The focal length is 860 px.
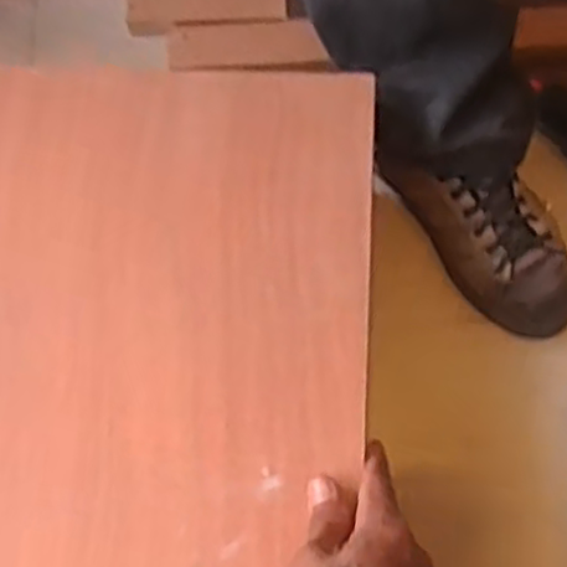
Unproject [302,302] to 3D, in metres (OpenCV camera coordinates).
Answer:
(0.014, 0.014, 0.590)

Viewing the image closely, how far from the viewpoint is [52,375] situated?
58.0cm

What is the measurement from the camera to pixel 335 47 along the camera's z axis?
2.300 ft

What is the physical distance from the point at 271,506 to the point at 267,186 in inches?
9.24

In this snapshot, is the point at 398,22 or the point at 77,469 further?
the point at 398,22

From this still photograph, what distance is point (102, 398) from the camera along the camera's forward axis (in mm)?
573

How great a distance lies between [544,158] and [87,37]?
467 millimetres

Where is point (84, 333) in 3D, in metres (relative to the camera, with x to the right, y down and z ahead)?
(-0.133, 0.035, 0.593)

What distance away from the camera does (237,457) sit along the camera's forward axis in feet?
1.801

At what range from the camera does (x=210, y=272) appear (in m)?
0.608

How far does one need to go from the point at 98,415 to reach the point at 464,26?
0.392 meters

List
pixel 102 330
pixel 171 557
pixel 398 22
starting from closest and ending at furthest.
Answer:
pixel 171 557, pixel 102 330, pixel 398 22

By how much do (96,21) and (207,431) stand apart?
0.518 m

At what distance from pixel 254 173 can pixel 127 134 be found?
0.100m

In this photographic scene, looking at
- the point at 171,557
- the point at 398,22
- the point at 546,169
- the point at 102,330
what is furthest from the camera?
the point at 546,169

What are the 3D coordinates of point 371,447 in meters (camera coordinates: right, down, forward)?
(0.058, 0.108, 0.554)

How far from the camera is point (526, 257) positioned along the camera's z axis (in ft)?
2.333

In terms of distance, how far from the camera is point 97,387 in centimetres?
57.6

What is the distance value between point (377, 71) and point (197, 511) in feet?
1.218

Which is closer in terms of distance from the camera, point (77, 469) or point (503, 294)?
point (77, 469)

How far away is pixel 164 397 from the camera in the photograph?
571mm

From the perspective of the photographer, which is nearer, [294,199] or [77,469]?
[77,469]

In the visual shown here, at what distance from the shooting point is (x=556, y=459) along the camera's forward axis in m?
0.684
